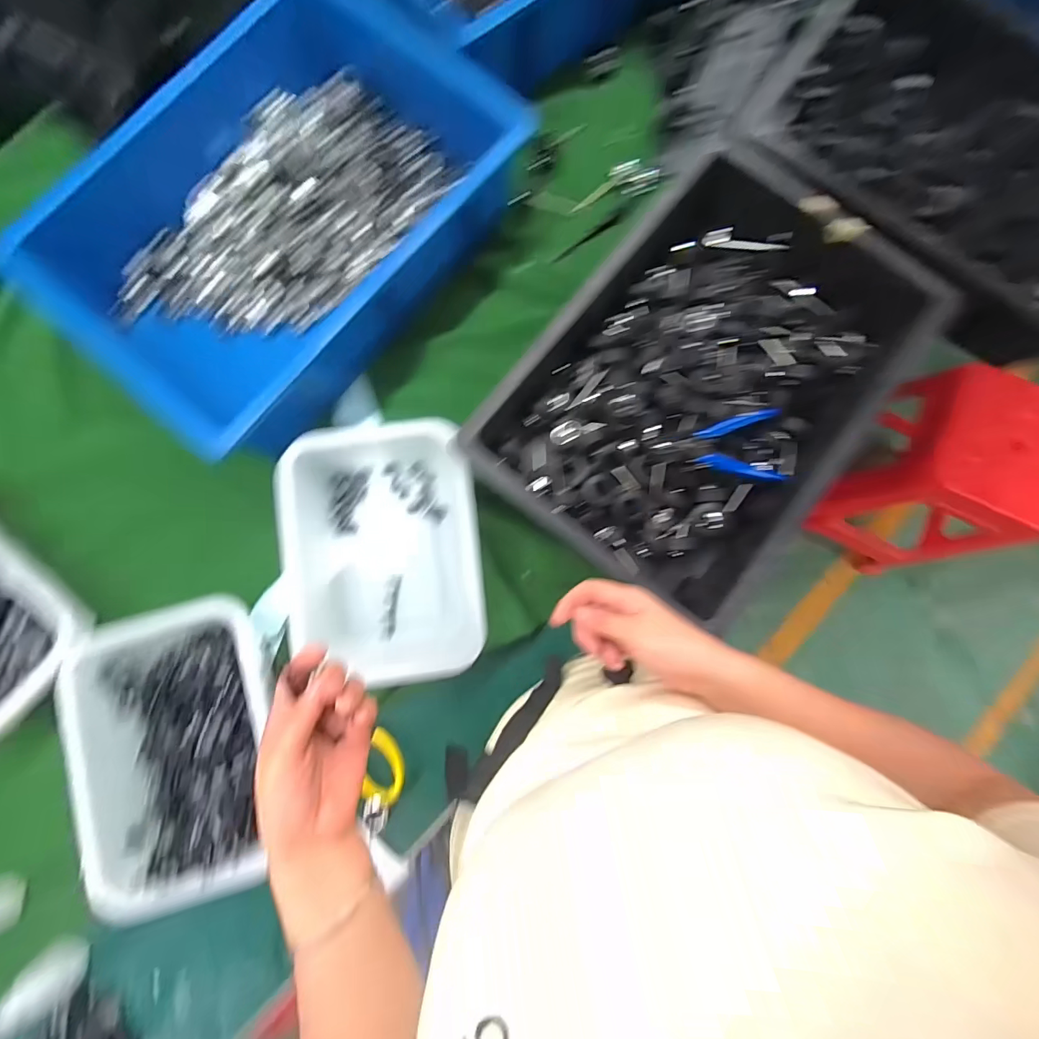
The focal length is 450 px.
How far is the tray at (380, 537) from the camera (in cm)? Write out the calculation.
Opposite edges: (382, 423), (382, 688)
Real size ~ 28.4 cm
Size in pixels = 688 - 423 = 265 px
Distance from the camera = focal length * real size / size in pixels = 450 * 28.4 / 265 = 48.2 cm
